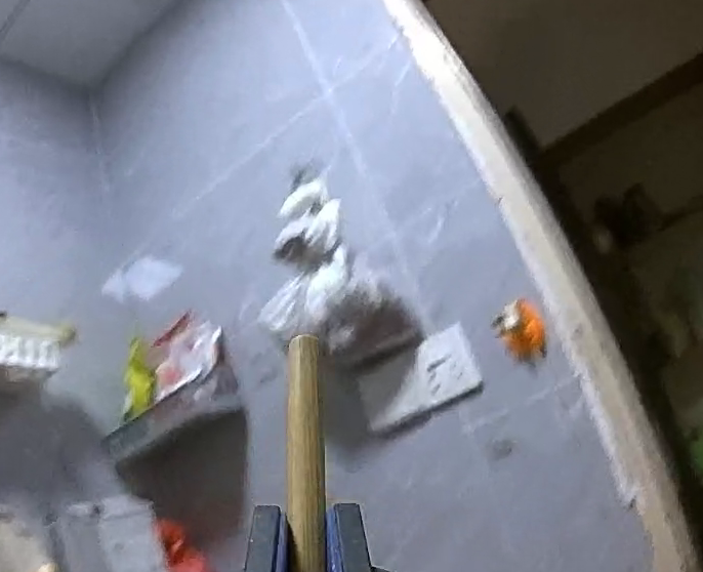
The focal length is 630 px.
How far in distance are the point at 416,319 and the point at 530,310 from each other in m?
0.17

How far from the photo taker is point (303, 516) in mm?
115

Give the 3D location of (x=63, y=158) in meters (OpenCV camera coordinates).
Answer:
(-0.642, -0.303, 1.302)

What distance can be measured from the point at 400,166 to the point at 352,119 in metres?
0.13

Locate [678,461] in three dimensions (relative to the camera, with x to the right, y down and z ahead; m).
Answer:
(0.770, 0.383, 1.284)

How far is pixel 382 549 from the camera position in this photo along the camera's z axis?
0.82 metres

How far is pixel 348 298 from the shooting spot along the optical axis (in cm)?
82.7

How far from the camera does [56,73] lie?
1.42 meters

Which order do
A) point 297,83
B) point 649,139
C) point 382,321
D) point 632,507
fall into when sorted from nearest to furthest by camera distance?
point 632,507
point 382,321
point 297,83
point 649,139

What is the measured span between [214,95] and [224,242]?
327 millimetres

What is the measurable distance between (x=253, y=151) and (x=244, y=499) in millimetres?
605

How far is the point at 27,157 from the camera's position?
1209 millimetres

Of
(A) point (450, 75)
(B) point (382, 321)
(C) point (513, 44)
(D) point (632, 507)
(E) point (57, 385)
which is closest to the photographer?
(D) point (632, 507)

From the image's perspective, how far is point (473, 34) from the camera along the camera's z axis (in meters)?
1.67

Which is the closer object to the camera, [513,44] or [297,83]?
[297,83]

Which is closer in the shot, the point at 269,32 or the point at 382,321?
the point at 382,321

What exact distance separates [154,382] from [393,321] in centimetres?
43.6

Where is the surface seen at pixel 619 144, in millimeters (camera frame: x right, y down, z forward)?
(937, -511, 2031)

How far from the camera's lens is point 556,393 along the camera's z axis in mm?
741

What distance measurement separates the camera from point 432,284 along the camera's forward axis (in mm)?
864

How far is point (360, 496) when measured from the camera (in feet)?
2.80

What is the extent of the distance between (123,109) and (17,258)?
51.0 centimetres

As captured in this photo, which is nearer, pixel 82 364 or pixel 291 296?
pixel 291 296
